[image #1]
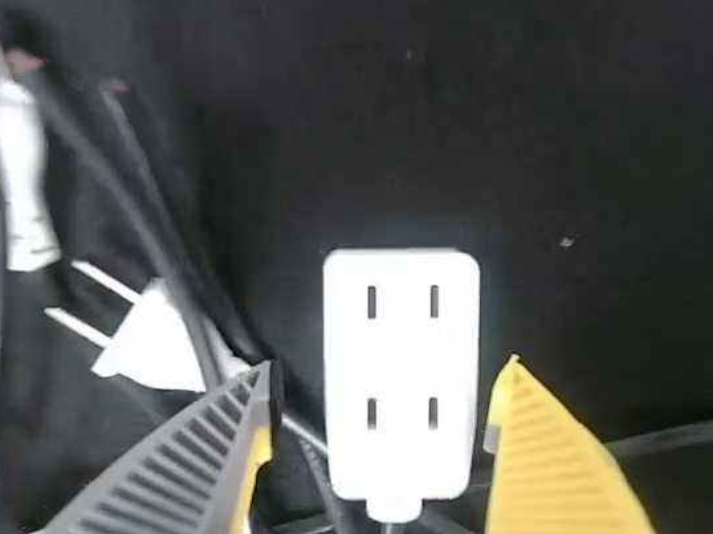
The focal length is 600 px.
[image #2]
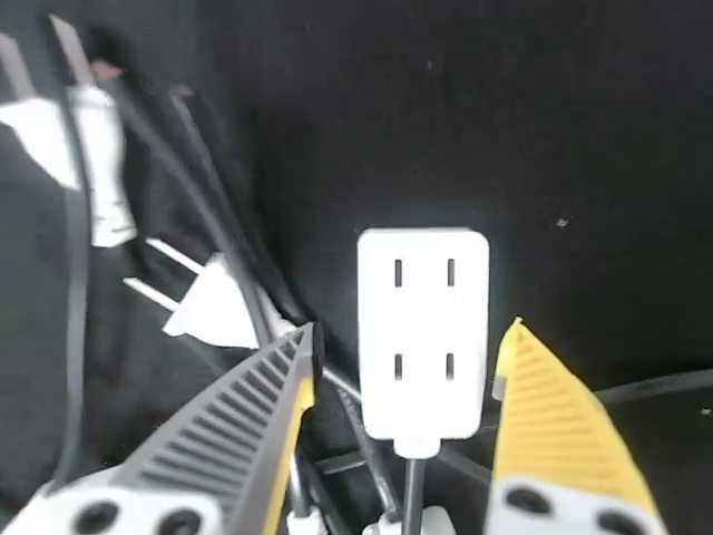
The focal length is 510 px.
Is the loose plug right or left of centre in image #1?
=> Left
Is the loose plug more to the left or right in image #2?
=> Left
